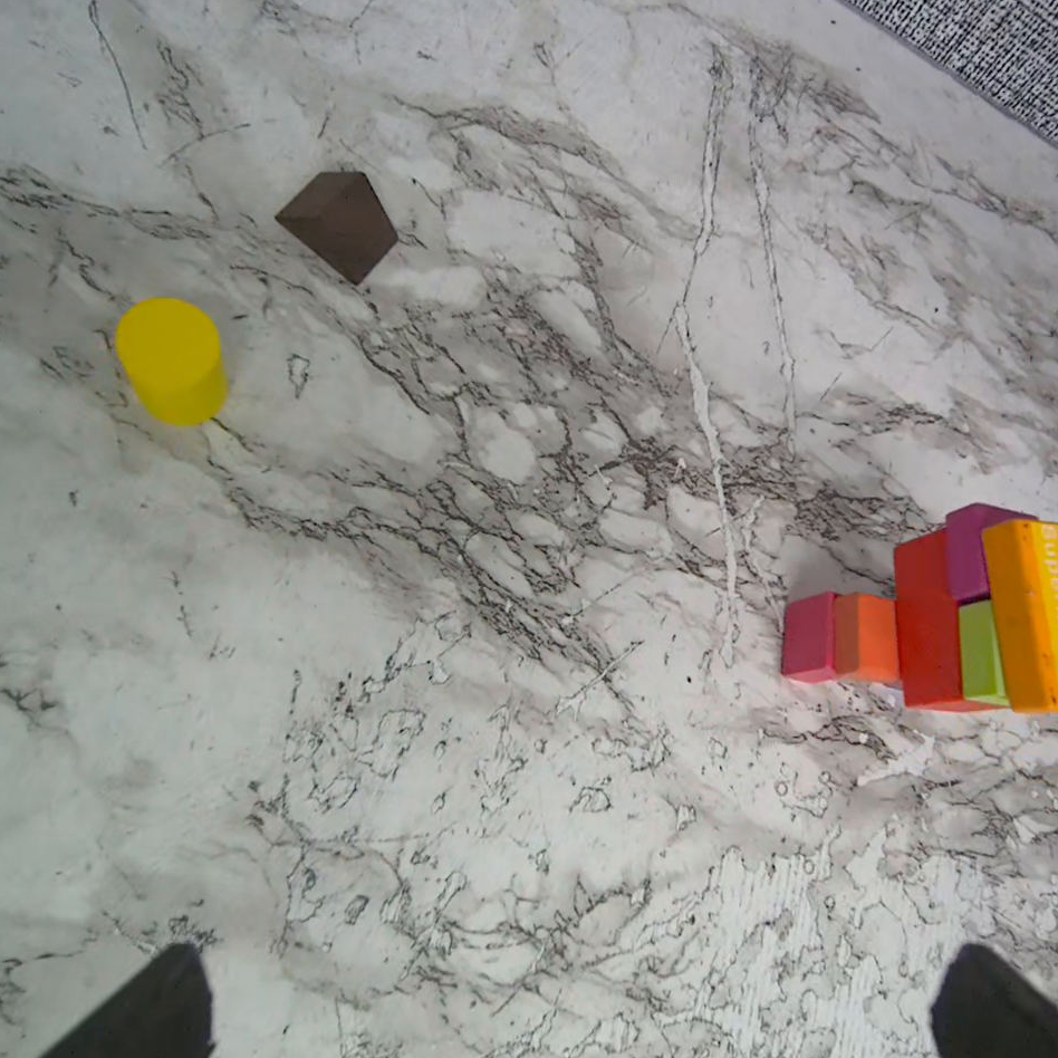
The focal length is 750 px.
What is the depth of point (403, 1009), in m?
0.246
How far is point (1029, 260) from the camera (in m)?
0.445
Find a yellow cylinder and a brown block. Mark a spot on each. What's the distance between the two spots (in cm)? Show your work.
Yellow cylinder: at (170, 359), depth: about 23.9 cm
Brown block: at (340, 225), depth: about 28.6 cm
Gap in the image plane: about 7.2 cm
Depth gap = 28.6 - 23.9 = 4.7 cm
Distance = sqrt(gap in the image plane^2 + depth gap^2) = sqrt(7.2^2 + 4.7^2) = 8.6 cm
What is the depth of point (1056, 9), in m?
0.456
